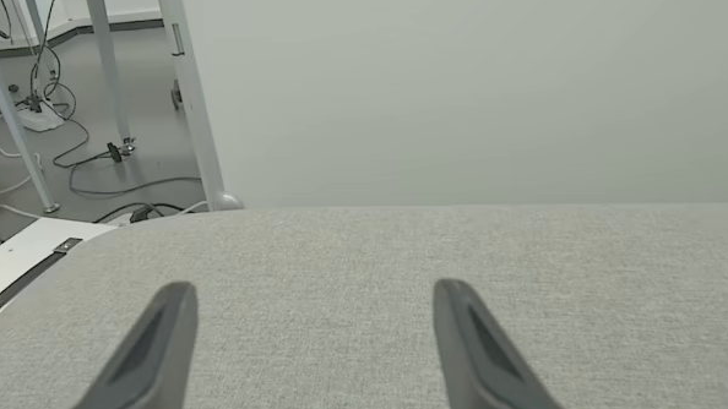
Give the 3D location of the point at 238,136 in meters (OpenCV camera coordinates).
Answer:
(-0.154, -0.084, 0.729)

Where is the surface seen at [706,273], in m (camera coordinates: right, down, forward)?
(0.188, 0.039, 0.349)

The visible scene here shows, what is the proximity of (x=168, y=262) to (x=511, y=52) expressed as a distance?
39.6cm

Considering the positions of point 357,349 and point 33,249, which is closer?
point 357,349

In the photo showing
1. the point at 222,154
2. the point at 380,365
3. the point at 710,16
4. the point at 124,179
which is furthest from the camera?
the point at 124,179

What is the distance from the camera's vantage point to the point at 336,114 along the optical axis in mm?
688

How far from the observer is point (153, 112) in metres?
1.90

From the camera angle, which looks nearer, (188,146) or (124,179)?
(124,179)

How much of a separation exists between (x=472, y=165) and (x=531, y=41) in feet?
0.47

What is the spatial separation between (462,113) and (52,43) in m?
2.64

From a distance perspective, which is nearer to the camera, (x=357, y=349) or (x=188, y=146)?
(x=357, y=349)

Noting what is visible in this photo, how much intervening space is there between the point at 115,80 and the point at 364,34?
119.1 centimetres

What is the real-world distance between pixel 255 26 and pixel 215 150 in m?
0.17

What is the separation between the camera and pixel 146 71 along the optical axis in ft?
7.53

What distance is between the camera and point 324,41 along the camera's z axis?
0.65 metres

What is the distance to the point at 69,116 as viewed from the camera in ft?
6.35

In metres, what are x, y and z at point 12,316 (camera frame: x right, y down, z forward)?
(-0.251, 0.079, 0.395)

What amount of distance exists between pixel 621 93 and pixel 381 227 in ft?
1.06

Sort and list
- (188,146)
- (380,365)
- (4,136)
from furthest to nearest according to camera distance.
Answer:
(4,136) > (188,146) > (380,365)

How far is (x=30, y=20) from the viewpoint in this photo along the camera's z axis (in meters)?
2.47

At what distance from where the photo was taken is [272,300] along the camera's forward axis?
35.6 cm

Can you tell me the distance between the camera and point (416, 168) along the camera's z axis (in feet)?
2.31

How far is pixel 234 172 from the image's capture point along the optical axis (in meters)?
0.76
